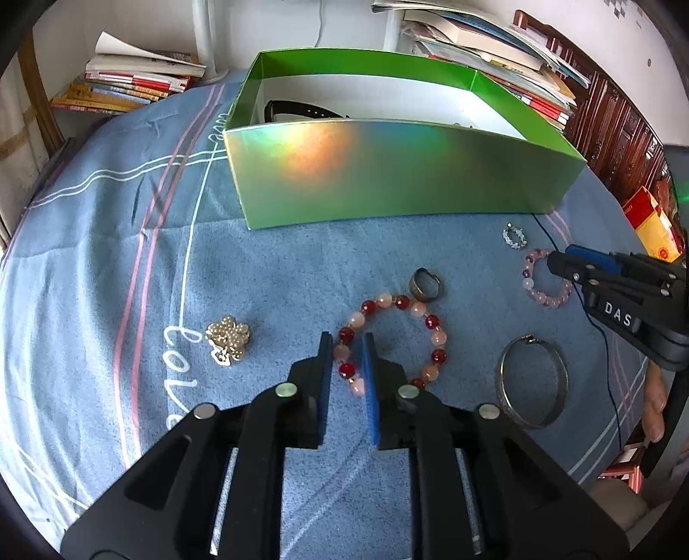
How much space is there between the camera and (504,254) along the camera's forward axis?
172 millimetres

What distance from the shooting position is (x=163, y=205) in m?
0.174

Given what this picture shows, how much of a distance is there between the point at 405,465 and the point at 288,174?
0.158 meters

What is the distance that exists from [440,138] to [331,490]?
18.5 centimetres

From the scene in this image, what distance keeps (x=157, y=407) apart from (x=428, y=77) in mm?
406

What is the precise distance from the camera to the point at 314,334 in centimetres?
13.4

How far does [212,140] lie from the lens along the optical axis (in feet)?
0.731

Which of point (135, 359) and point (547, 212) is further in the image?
point (547, 212)

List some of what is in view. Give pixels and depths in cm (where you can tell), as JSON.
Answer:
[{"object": "metal bangle", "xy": [532, 384]}, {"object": "gold cluster brooch", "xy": [228, 338], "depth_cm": 11.6}, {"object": "dark ring", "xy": [426, 284]}, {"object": "blue cloth", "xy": [108, 259]}]

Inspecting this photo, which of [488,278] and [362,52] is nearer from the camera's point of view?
[488,278]

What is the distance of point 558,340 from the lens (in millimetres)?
138

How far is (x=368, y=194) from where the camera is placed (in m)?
0.155

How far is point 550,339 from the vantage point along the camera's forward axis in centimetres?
13.8

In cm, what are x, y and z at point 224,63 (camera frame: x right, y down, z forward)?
(-24.6, -43.1, 37.5)

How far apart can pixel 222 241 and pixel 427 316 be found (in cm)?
13.5

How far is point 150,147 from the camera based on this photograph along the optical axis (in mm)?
220

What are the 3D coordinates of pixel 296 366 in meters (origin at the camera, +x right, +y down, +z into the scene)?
(-0.018, 0.035, 0.096)

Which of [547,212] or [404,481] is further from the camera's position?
[547,212]
